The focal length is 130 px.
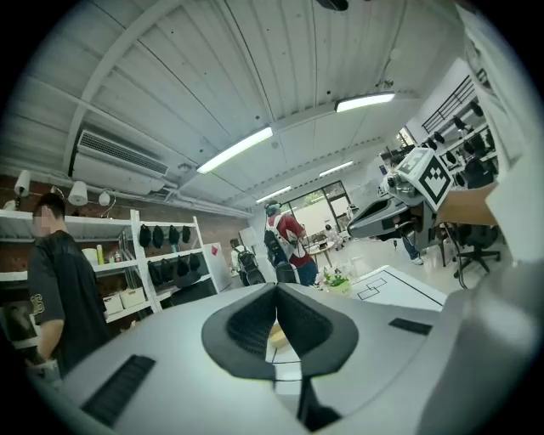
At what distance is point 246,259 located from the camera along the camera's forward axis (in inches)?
92.03

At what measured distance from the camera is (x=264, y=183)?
12.711 ft

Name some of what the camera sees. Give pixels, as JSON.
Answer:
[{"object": "container", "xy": [276, 336]}]

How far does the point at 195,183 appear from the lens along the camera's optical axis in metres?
2.562

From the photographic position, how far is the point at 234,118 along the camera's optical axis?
1490 millimetres

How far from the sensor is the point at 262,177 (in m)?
3.534

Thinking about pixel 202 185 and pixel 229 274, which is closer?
pixel 229 274

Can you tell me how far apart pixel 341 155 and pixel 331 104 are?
2.178 metres

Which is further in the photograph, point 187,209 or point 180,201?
point 187,209

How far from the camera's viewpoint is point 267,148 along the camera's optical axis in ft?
7.943

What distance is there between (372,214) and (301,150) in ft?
10.572

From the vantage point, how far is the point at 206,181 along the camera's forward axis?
2685mm

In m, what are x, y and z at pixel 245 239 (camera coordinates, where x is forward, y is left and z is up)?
(4.616, 1.079, -0.755)

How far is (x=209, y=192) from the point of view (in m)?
3.192

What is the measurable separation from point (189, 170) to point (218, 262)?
6.029ft

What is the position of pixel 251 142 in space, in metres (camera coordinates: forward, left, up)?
(1.593, 0.321, 1.053)

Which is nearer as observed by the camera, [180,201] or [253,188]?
[180,201]

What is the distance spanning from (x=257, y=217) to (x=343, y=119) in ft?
14.212
